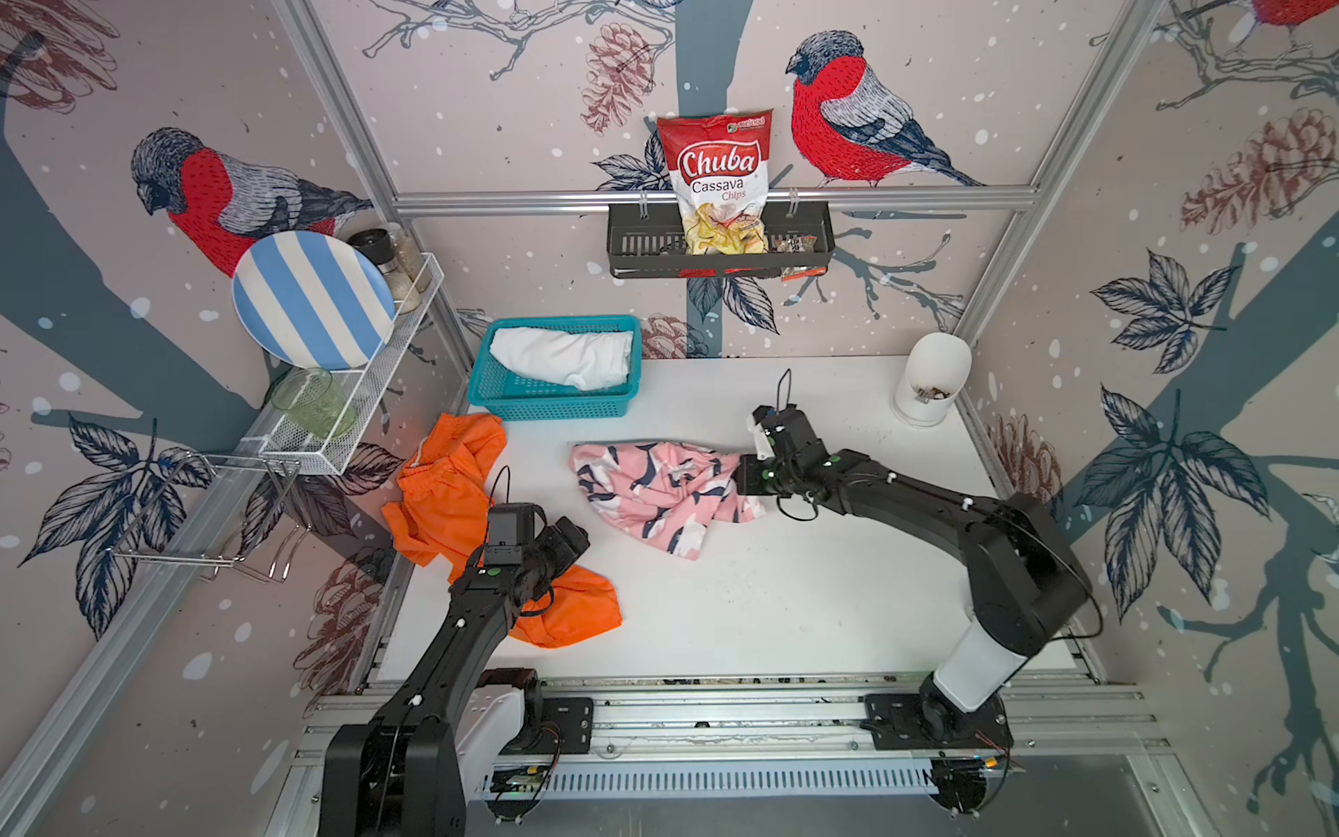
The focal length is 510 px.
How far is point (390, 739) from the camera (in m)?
0.43
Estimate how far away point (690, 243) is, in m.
0.90
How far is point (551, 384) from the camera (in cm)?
118.7
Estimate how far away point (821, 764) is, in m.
0.72
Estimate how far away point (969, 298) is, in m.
1.15
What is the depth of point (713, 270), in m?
0.90
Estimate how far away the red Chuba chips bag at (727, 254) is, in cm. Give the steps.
Real size: about 13.6 cm
Edge pixels: (688, 257), (766, 252)
Size in the image = sqrt((766 - 688)^2 + (257 - 252)^2) = 78 px
Distance = focal length * real size / size in the image = 510 * 13.6 / 78 = 88.9 cm
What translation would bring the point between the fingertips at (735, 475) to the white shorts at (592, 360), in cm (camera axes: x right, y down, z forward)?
-30.1, -22.6, 23.5
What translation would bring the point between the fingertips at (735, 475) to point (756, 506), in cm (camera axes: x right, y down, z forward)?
3.4, 5.0, -2.5
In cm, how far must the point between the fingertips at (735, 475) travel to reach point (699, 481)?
6.6
